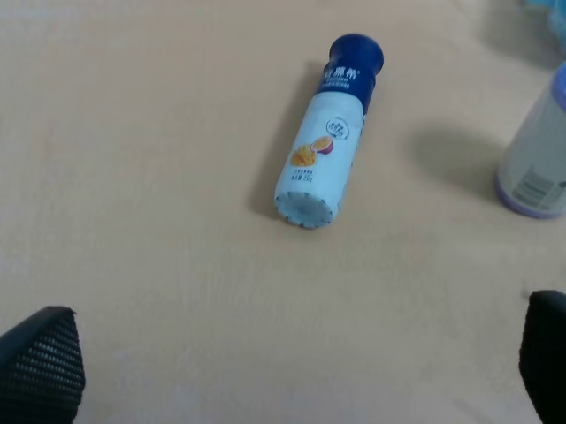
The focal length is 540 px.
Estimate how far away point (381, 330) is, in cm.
37.5
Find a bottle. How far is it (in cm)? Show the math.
Position in the image: (313, 180)
Opposite edges: (303, 121), (359, 138)
Size in pixels = sqrt((359 - 303)^2 + (138 - 121)^2) = 59 px
Physical size ≈ 4.6 cm
Depth = focal length * physical size / size in pixels = 540 * 4.6 / 59 = 42.1 cm
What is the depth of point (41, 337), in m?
0.103
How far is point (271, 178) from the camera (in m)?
0.443
